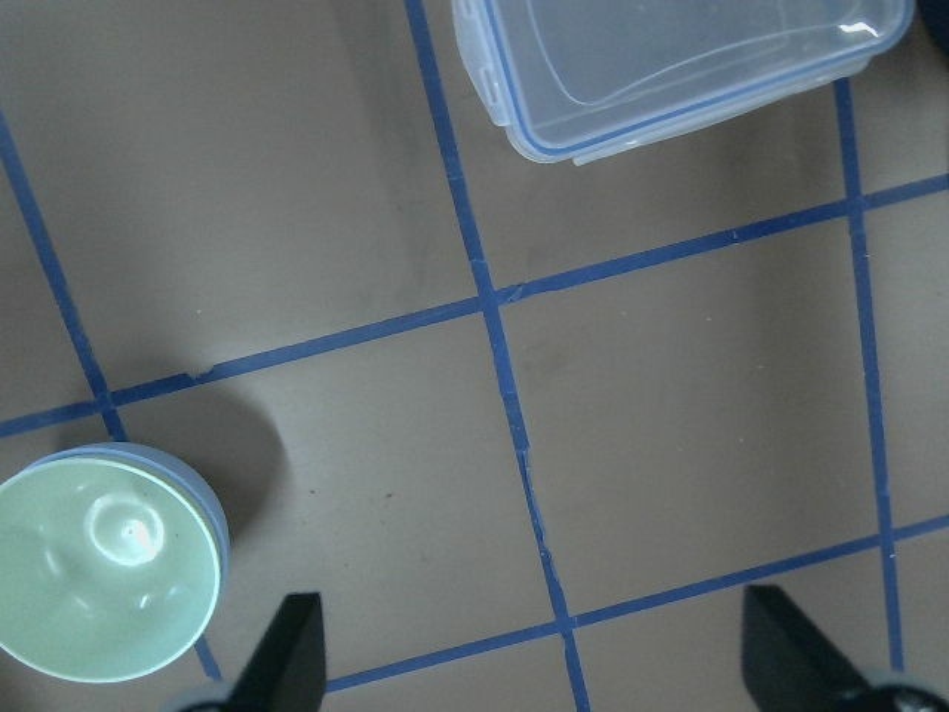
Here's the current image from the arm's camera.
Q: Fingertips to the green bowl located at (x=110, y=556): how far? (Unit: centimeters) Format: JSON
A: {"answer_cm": 37.7}
